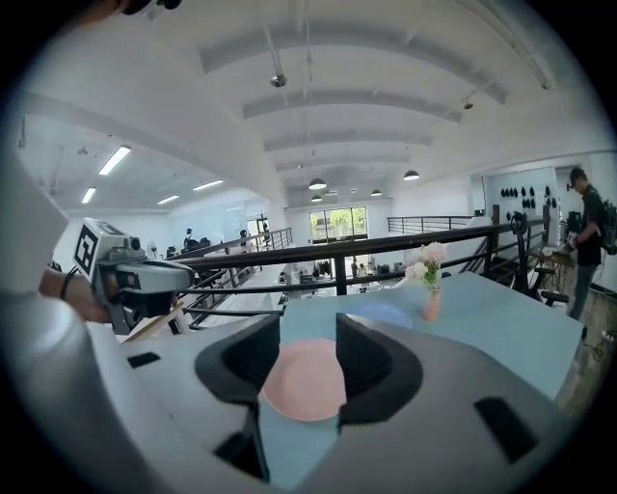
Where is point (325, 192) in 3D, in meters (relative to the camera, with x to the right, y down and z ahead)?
(0.825, -2.415, 6.465)

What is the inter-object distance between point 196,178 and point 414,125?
275.47 inches

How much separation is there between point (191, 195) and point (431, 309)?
21.555 feet

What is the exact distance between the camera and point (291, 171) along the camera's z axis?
17.272 ft

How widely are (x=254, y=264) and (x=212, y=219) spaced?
531.0 cm

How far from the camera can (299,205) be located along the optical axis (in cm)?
675.4

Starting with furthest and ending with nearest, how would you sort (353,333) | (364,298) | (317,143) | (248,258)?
(317,143) > (248,258) > (364,298) > (353,333)

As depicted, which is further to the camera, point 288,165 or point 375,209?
point 375,209

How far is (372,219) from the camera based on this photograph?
6634 millimetres

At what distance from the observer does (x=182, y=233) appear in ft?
15.633

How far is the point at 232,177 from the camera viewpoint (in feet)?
8.301

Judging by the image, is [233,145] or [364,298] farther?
[233,145]

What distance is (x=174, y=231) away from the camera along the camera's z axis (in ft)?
15.558

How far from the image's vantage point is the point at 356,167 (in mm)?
5543

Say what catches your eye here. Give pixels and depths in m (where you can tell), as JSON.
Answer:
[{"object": "blue plate", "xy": [382, 315], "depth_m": 0.502}, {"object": "pink plate", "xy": [305, 381]}]

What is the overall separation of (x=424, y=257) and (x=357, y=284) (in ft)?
1.605

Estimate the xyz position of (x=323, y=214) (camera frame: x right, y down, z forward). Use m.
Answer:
(0.747, -1.409, 6.702)

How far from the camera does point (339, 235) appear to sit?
672.7 centimetres
